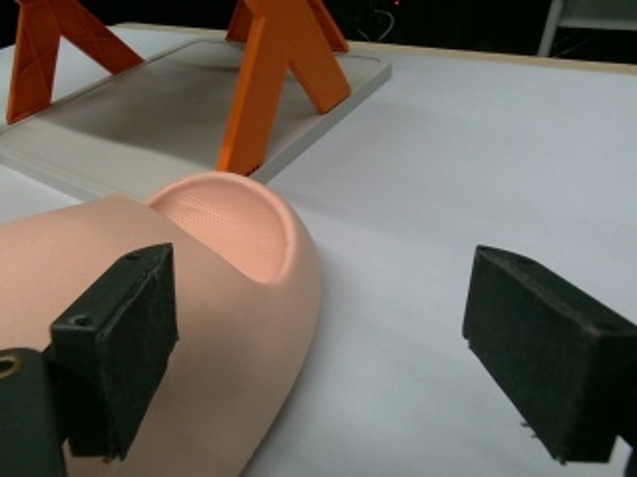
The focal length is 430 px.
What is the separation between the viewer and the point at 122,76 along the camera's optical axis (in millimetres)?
394

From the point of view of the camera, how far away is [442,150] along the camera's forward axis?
276 mm

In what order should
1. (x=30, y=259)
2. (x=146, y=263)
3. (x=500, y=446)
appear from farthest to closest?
(x=500, y=446) → (x=30, y=259) → (x=146, y=263)

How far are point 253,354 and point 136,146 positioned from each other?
0.220 metres

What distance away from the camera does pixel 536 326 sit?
7.9 cm

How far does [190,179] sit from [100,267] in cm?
9.1

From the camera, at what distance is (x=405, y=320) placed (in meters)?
0.179

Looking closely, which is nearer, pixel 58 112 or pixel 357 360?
pixel 357 360

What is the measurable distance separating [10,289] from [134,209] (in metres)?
0.055

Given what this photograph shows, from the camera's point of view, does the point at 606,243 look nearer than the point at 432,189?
Yes

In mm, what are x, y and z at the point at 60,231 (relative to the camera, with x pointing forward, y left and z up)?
(118, 74, 2)

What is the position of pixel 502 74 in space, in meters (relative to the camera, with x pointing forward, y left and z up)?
(0.354, -0.144, 0.130)

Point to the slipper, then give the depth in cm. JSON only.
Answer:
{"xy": [58, 259], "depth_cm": 10.8}

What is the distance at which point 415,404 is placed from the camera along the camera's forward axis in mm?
152

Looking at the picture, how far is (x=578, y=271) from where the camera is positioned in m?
0.194

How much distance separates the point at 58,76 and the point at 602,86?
1.654 feet

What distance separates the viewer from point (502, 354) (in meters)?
0.090

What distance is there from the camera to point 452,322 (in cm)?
17.7
